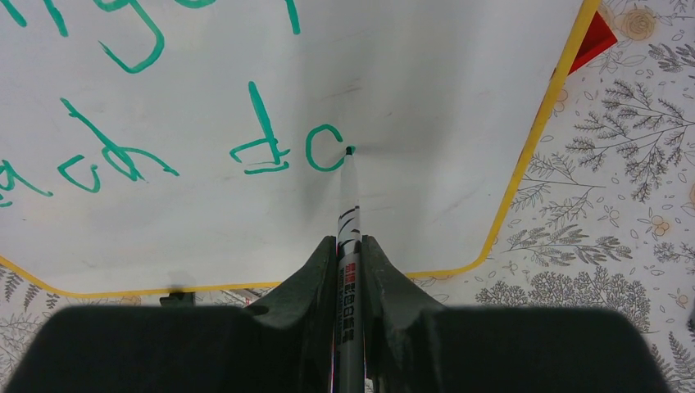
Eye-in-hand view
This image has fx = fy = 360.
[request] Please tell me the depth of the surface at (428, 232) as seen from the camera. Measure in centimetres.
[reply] 24.1 centimetres.
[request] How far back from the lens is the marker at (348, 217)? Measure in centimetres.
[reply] 15.2 centimetres.
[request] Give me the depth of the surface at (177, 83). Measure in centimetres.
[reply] 15.3 centimetres.
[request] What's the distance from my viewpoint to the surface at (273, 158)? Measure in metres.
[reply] 0.187 metres.
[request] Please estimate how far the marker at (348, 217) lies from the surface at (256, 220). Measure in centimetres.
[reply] 9.5 centimetres.
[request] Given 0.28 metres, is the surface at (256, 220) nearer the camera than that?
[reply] Yes.
